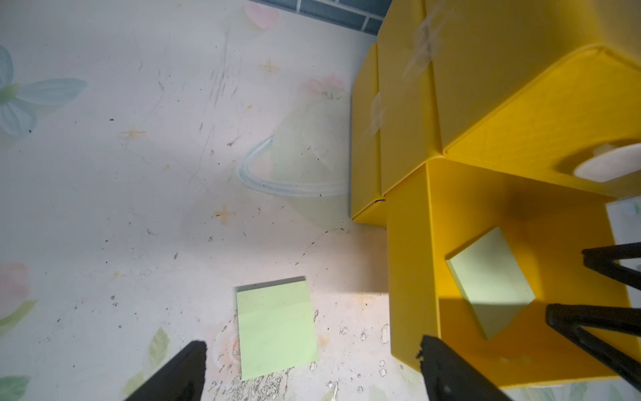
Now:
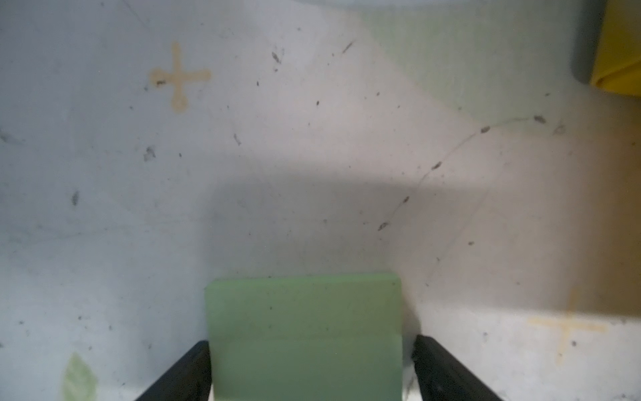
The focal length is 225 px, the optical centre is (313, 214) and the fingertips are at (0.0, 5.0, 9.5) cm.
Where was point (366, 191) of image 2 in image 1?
[290, 251]
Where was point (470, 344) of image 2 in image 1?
[331, 308]
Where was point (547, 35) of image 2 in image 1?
[340, 206]
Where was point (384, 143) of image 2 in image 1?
[295, 235]
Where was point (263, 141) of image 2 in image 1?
[254, 235]
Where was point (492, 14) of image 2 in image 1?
[324, 199]
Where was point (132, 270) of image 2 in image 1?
[196, 285]
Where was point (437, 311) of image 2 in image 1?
[318, 295]
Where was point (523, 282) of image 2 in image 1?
[345, 282]
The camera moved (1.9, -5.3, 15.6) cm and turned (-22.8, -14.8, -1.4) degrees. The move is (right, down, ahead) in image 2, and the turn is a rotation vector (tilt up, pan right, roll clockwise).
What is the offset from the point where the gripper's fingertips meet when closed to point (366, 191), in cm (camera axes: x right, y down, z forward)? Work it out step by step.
Match in image 1: (290, 251)
Lens distortion: small, but non-square pixels can throw off triangulation
Estimated depth ≈ 8.6 cm
Right of the camera = (x − centre x) × depth ÷ focal length = (366 − 313) × 8.6 ÷ 225 = 2.0 cm
Down from the camera = (y − centre y) × depth ÷ focal length = (191 − 214) × 8.6 ÷ 225 = -0.9 cm
Offset = (right, down, depth) − fingertips = (2.0, -0.9, 8.6) − (0.0, 5.0, 9.5) = (2.0, -5.9, -0.9) cm
Is that point where the fingertips would close? no
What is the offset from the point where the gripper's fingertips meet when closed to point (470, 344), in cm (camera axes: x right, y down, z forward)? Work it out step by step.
Match in image 1: (331, 308)
Lens distortion: small
Without the rotation = (331, 308) rotated by (22.8, 14.8, 1.4) degrees = (388, 216)
Shift in y = 216 − 344 = -128 px
Pixels from centre = 216 − 214 = 2 px
Depth = (focal length × move down − pixels from centre × move ahead) ÷ shift = (225 × (-5.3) − 2 × 15.6) ÷ (-128) = (-1192.5 − 31.2) ÷ (-128) = -1223.7 ÷ (-128) = 9.6 cm
Right of the camera ≈ 6.7 cm
Down from the camera ≈ 5.1 cm
Offset = (right, down, depth) − fingertips = (6.7, 5.1, 9.6) − (0.0, 5.0, 9.5) = (6.7, 0.1, 0.1) cm
Is that point where the fingertips would close? no
